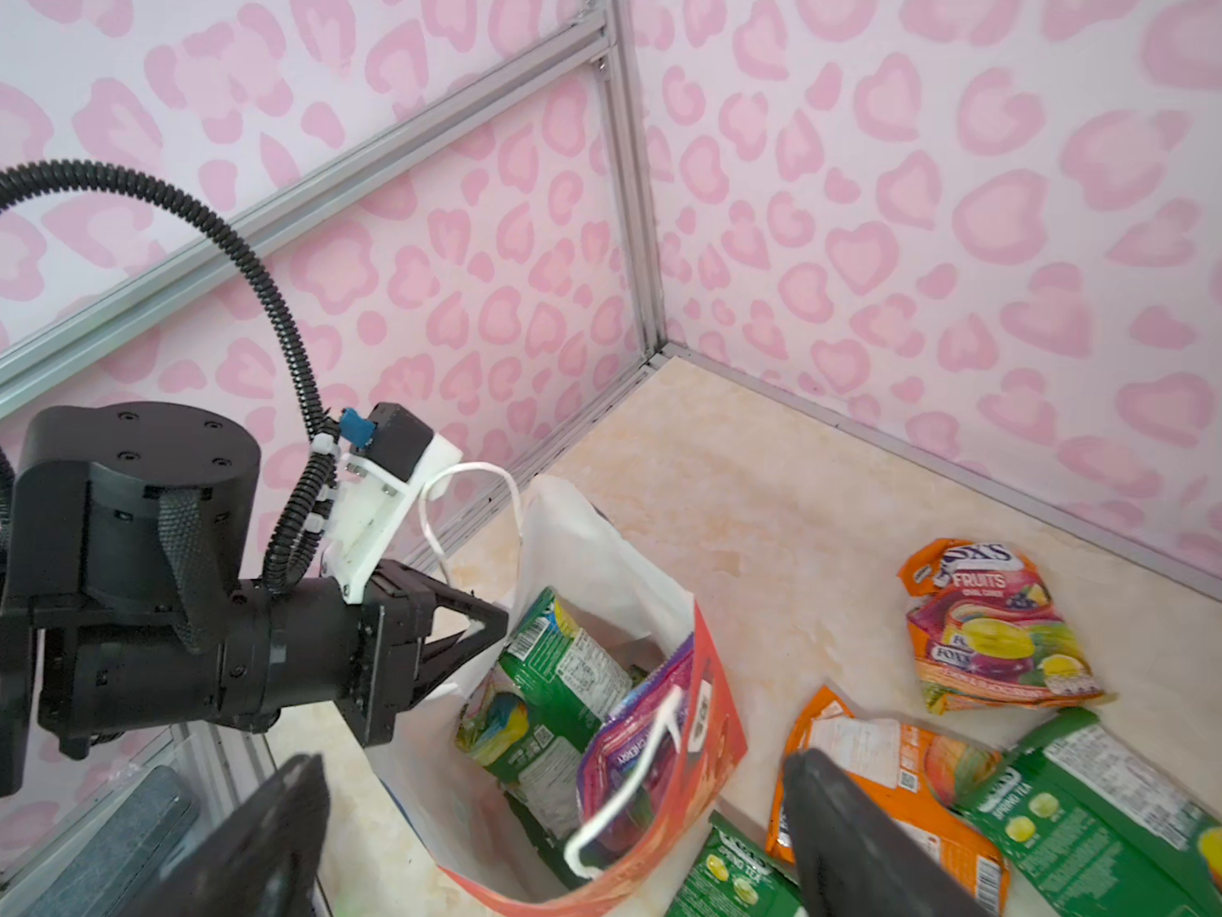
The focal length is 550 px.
How far does the camera sit from the orange packet at [998, 653]? No need to be exact. 441 mm.
What's the camera's distance to the green packet at [1155, 880]? No need to be exact. 340 mm.
Across, is the orange packet at [998, 653] bigger than 60 mm? Answer yes or no. Yes.
